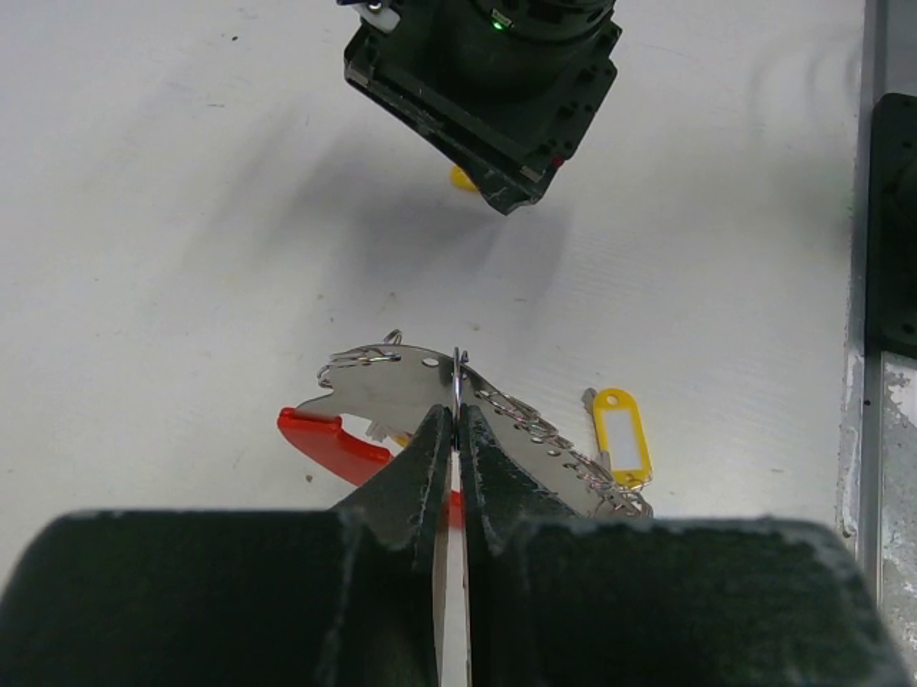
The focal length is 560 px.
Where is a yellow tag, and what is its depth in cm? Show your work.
Pixel: (616, 414)
Edges: (609, 390), (633, 487)
Span in the image = sqrt((633 - 609)^2 + (487 - 390)^2) = 100 px
Physical span: about 4.9 cm
Depth = focal length * physical span / span in the image = 560 * 4.9 / 100 = 27.4 cm
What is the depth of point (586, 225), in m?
0.33
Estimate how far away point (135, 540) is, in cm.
3.3
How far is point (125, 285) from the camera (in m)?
0.32
